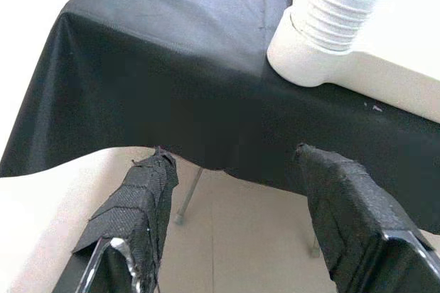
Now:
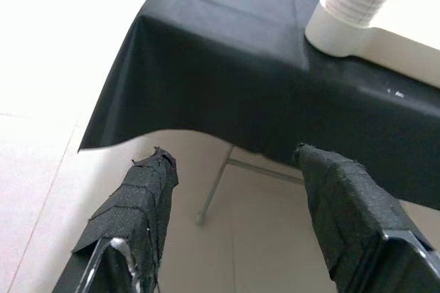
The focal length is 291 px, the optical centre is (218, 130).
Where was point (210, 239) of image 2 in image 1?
[187, 241]
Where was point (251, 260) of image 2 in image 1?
[230, 262]
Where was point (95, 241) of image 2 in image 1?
on the gripper
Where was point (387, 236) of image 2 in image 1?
on the gripper
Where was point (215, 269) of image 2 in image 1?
[193, 273]
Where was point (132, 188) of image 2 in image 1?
on the gripper
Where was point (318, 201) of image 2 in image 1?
on the gripper
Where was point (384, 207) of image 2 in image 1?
on the gripper
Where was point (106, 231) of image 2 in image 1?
on the gripper
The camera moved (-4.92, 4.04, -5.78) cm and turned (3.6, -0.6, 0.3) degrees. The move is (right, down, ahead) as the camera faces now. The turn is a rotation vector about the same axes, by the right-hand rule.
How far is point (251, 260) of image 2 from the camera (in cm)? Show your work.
In image 1: (230, 262)
Lens distortion: small
Without the rotation = (230, 262) rotated by (-3.6, 0.6, -0.3) degrees = (234, 285)
Shift in y = 285 - 260 = 25 px
Pixels from centre = 285 - 130 = 155 px
Depth = (focal length * move down - pixels from centre * move ahead) / shift = (291 * 4.04 - 155 * (-5.78)) / 25 = (1175.64 - (-895.9)) / 25 = 2071.54 / 25 = 82.9 cm
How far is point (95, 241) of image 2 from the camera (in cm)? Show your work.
In image 1: it moves with the camera, so can't triangulate
Depth ≈ 6.0 cm
